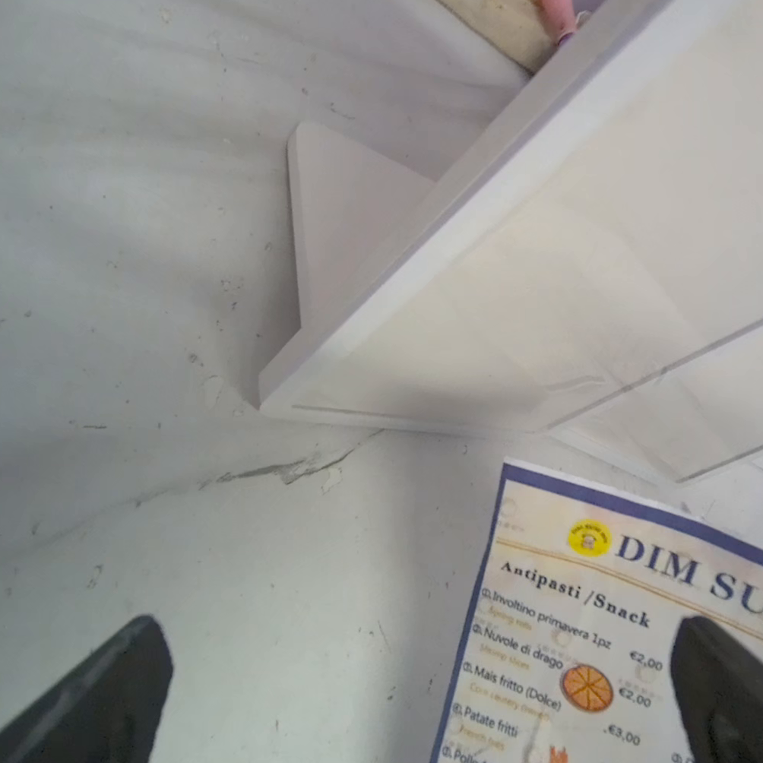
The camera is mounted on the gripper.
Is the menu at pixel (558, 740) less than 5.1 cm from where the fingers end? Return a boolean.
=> False
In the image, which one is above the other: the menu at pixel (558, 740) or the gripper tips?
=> The gripper tips
